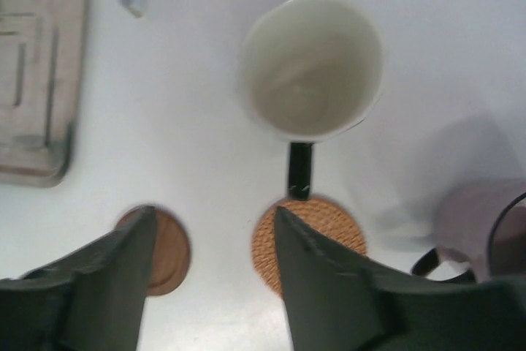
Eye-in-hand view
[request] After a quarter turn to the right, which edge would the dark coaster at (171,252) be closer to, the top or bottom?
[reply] top
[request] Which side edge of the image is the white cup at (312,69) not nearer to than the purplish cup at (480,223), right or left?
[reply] right
